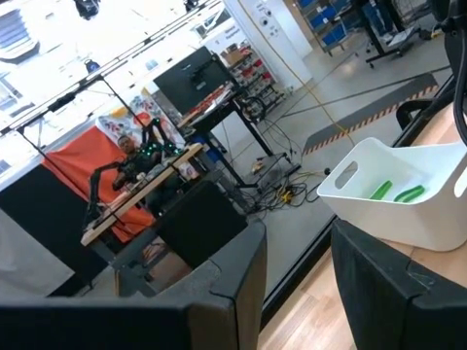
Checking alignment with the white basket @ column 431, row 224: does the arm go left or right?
right
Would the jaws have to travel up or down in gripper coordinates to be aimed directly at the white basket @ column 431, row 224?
down
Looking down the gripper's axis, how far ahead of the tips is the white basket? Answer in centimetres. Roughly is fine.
19
